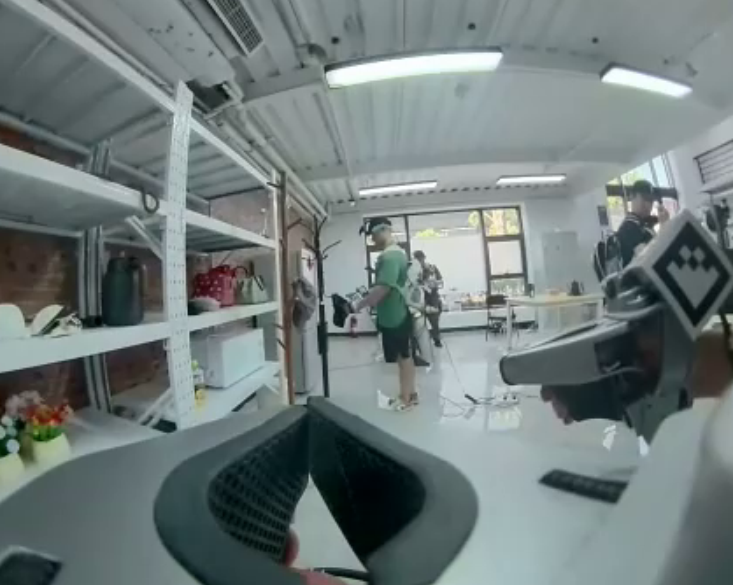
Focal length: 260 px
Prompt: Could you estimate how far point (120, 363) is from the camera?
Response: The camera is 98.9cm from point (120, 363).

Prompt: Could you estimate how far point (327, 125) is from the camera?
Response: The camera is 255.9cm from point (327, 125).

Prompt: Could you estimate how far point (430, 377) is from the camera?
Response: The camera is 309.8cm from point (430, 377).

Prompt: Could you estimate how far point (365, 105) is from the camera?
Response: The camera is 232.3cm from point (365, 105).

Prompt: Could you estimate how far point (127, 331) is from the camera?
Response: The camera is 53.4cm from point (127, 331).

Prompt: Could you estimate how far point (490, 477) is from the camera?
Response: The camera is 135.2cm from point (490, 477).

